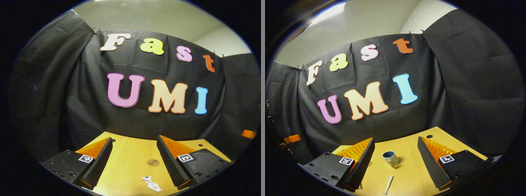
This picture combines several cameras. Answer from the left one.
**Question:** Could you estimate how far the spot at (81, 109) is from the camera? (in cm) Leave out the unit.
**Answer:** 73.3

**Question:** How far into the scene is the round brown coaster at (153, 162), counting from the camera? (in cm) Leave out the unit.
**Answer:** 38.7

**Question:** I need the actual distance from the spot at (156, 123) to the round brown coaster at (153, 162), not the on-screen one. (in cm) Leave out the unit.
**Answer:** 39.8

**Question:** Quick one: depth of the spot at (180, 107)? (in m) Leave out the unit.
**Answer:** 0.701

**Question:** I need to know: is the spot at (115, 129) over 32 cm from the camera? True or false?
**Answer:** True

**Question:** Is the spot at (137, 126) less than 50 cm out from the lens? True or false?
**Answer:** False

